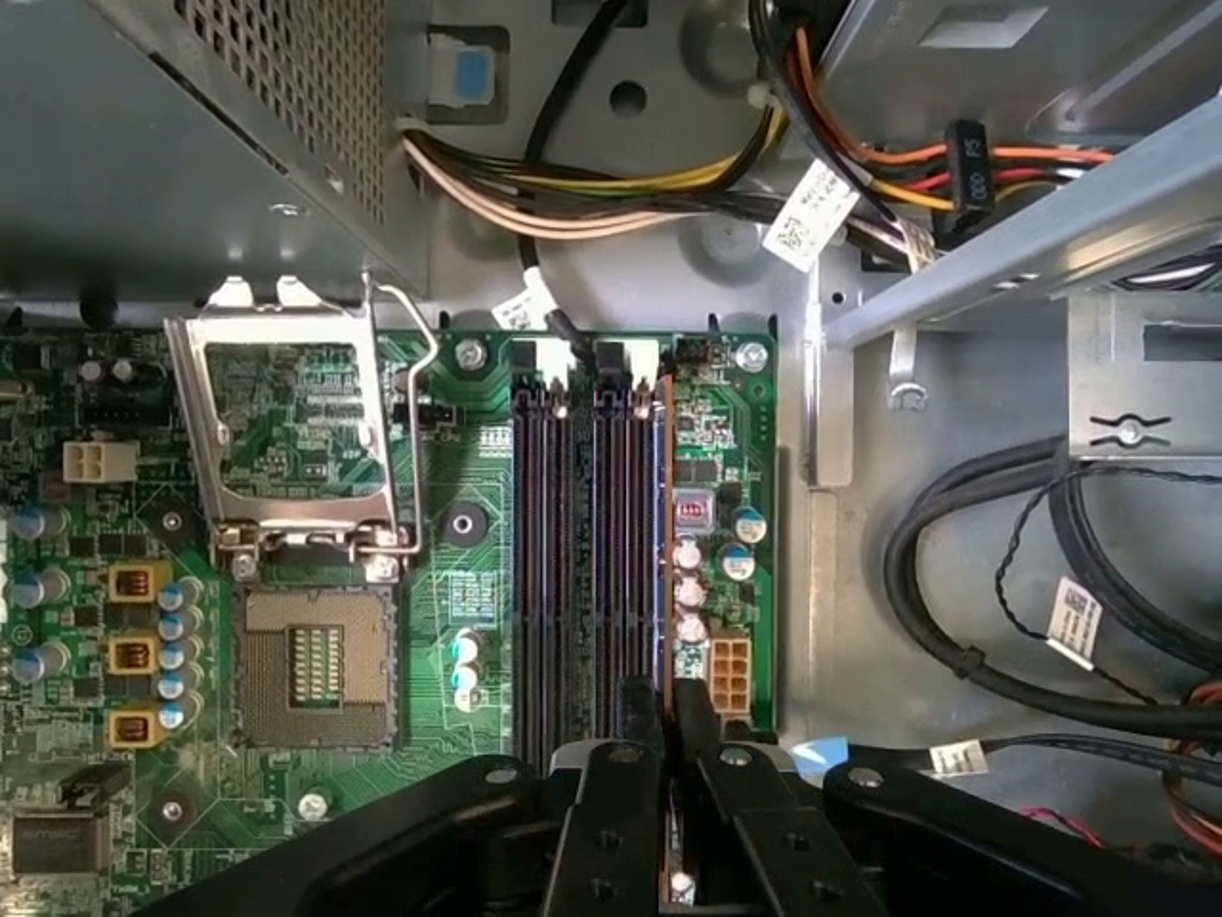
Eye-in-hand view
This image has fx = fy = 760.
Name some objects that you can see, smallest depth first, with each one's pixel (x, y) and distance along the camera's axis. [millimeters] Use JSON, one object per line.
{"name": "silver metal bar", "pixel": [1158, 199], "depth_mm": 79}
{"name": "capacitor", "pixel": [29, 522], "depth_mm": 182}
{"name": "capacitor", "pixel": [31, 665], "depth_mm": 182}
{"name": "capacitor", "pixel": [29, 589], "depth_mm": 183}
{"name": "capacitor", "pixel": [690, 627], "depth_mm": 184}
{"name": "capacitor", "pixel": [690, 591], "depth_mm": 184}
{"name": "capacitor", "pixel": [178, 595], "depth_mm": 184}
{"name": "capacitor", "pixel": [172, 627], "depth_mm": 184}
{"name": "green motherboard", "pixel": [167, 721], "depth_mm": 184}
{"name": "capacitor", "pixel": [172, 656], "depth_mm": 184}
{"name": "capacitor", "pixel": [174, 684], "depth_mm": 184}
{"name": "capacitor", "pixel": [174, 715], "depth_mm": 185}
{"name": "capacitor", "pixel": [688, 554], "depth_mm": 185}
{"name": "capacitor", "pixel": [749, 524], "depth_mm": 187}
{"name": "capacitor", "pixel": [737, 560], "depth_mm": 188}
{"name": "capacitor", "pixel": [314, 805], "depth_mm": 192}
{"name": "capacitor", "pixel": [464, 646], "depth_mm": 194}
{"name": "capacitor", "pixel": [463, 677], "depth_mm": 194}
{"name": "black cable", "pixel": [902, 585], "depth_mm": 204}

